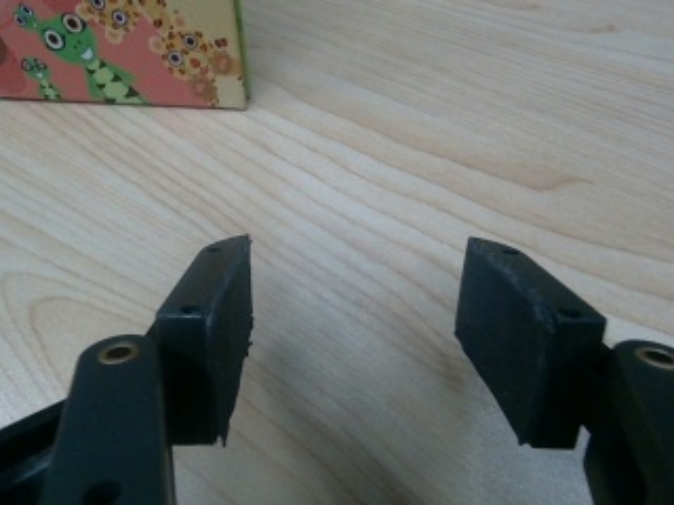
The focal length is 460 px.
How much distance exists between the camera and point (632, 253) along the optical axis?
135 millimetres

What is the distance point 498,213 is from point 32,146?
16.2cm

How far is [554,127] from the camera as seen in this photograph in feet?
0.54

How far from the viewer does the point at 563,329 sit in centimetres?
6.9

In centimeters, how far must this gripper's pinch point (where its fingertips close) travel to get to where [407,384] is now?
3.0

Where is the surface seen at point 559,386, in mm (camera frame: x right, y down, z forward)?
(34, 20, 72)

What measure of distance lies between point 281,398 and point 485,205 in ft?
0.28

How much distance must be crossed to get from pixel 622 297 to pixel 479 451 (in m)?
0.06

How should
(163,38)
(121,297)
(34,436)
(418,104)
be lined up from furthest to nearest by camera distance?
(418,104)
(163,38)
(121,297)
(34,436)

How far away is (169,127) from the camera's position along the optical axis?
164 millimetres

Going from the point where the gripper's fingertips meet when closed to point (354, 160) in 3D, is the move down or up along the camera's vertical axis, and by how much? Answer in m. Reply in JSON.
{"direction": "up", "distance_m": 0.037}

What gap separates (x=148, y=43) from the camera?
0.497 feet

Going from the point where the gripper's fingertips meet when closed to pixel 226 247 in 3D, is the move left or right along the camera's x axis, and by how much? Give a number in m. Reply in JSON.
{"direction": "left", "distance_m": 0.025}

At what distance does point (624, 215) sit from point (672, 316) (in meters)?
0.03

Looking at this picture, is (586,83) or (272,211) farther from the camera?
(586,83)

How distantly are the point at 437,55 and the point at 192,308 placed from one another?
0.16 meters

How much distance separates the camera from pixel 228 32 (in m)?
0.15

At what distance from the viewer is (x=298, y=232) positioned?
138 mm

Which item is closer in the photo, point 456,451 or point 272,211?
point 456,451

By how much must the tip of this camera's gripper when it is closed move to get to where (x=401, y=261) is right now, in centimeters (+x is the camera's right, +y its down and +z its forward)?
(1.6, -0.4, 2.0)

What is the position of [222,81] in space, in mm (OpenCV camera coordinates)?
(-41, -61, 160)

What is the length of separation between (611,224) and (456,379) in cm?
7.2

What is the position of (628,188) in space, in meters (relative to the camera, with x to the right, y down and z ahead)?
(0.092, -0.020, 0.149)

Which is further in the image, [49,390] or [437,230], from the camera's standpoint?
[437,230]

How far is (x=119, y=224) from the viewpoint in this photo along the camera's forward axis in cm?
13.9

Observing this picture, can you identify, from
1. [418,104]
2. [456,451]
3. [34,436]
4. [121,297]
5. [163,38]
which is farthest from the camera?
[418,104]

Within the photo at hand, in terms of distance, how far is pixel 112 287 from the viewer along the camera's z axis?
0.13m
